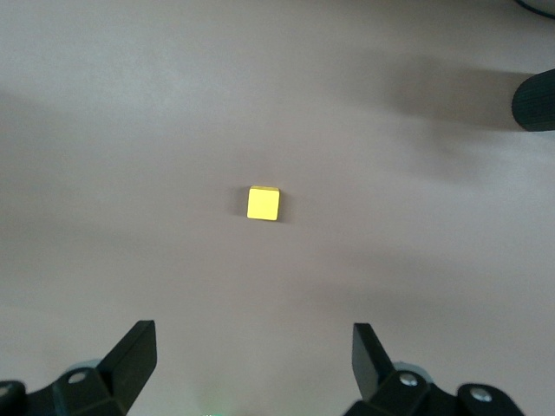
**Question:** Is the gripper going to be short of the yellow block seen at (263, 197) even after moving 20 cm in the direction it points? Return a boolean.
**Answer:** true

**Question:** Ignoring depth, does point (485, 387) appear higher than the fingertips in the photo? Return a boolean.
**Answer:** false

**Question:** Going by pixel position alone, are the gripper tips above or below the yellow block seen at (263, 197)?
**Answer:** below

